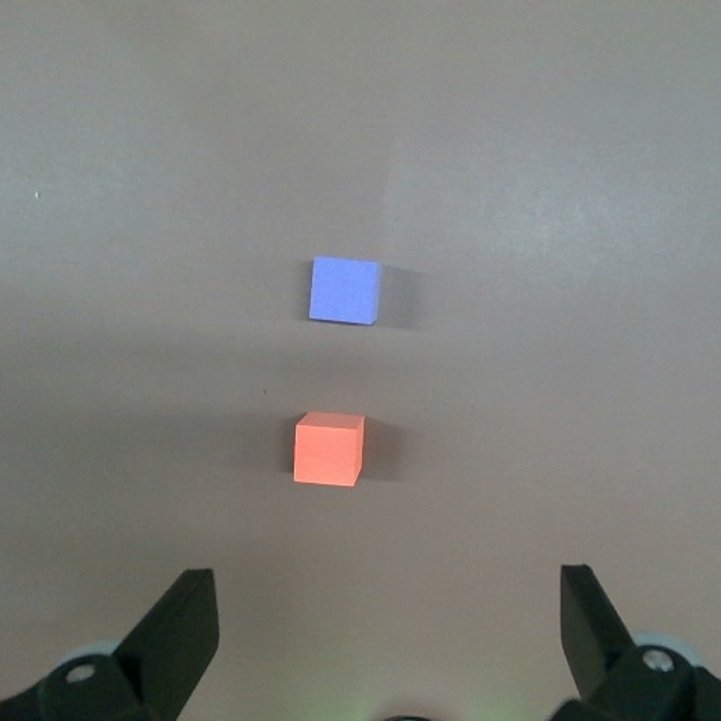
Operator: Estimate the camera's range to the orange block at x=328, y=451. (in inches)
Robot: 23.2 in
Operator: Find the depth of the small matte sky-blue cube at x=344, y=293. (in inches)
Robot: 22.2 in
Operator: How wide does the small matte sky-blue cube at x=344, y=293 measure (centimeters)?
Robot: 6.4 cm
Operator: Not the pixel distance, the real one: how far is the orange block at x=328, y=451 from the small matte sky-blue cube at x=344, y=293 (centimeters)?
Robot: 16.0 cm
